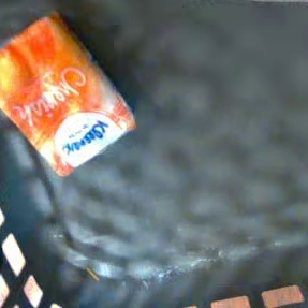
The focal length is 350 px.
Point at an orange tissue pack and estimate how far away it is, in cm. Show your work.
Pixel: (53, 94)
Opposite edges: (10, 40), (99, 151)
Span in the image = √((99 - 10)² + (151 - 40)²) = 142 px
Physical span ≈ 7.2 cm
Depth = focal length × physical span / span in the image = 350 × 7.2 / 142 = 17.7 cm
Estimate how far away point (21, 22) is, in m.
0.186
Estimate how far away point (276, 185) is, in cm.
23.2
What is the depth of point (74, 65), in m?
0.173
